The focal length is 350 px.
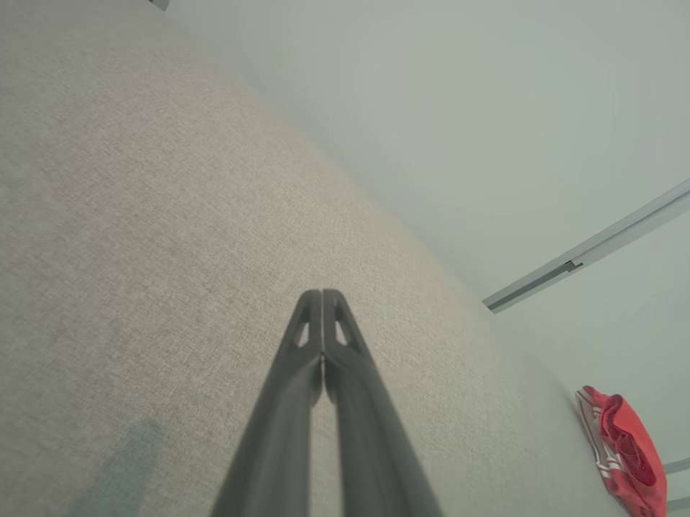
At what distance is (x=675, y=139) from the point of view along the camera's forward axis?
68.7cm

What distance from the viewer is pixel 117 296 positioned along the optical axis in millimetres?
159

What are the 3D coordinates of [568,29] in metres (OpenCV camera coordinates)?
(0.380, -0.392, 0.617)

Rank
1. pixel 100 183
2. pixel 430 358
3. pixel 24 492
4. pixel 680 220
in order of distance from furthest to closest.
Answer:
1. pixel 680 220
2. pixel 430 358
3. pixel 100 183
4. pixel 24 492

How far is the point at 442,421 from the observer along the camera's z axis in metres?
0.273

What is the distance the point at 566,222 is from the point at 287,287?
2.558 feet

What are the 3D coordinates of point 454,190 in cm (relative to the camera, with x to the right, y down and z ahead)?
(23.9, -14.8, 79.2)

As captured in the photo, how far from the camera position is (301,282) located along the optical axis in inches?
9.91

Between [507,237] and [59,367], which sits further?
[507,237]

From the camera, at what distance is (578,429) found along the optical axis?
1.734 feet

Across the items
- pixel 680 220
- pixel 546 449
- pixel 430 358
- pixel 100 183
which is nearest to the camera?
pixel 100 183

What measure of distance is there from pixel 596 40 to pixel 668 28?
11.5 centimetres

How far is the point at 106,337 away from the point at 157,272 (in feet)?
0.142

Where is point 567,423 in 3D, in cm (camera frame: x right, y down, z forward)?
(31.7, 23.6, 49.8)

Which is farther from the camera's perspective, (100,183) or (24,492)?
(100,183)

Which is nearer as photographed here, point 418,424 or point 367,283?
point 418,424

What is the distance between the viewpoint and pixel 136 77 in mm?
267

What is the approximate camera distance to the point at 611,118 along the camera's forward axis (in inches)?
26.88

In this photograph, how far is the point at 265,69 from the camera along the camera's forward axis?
0.703m

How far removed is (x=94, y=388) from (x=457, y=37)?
2.424 feet

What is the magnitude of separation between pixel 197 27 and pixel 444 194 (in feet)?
1.981

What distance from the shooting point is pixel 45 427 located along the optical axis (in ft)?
0.387

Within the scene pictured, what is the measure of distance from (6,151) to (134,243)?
0.073 m
